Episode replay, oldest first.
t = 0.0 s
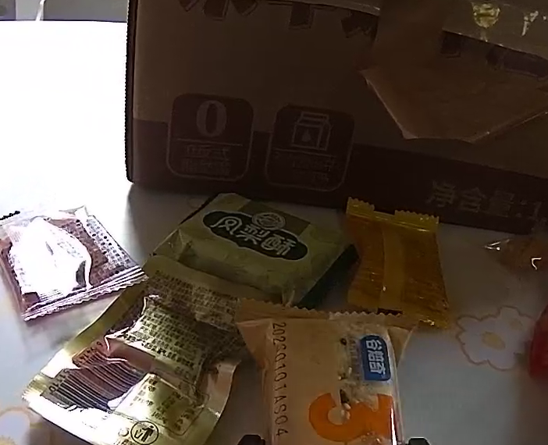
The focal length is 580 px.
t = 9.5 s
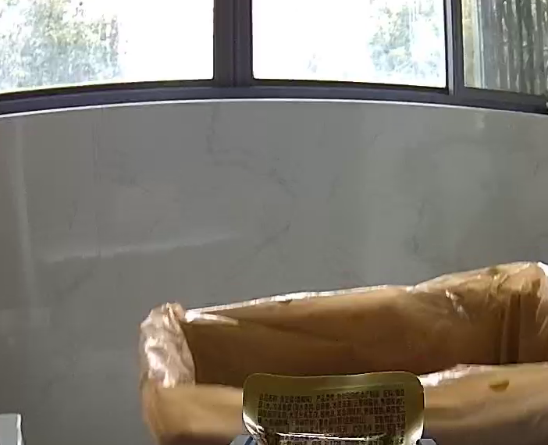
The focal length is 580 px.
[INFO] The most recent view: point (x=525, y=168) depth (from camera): 1806 millimeters
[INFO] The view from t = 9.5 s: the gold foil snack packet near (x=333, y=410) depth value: 154 millimeters
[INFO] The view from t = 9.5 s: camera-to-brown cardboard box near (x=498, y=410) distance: 224 millimeters
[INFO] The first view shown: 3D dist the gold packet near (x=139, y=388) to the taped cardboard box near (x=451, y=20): 181 millimeters
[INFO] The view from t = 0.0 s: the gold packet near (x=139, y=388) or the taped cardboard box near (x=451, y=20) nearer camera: The gold packet
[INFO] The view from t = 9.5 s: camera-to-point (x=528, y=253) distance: 1837 millimeters
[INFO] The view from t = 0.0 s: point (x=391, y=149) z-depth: 261 millimeters
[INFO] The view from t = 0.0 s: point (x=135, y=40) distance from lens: 232 millimeters
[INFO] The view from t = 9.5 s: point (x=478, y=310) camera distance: 432 millimeters
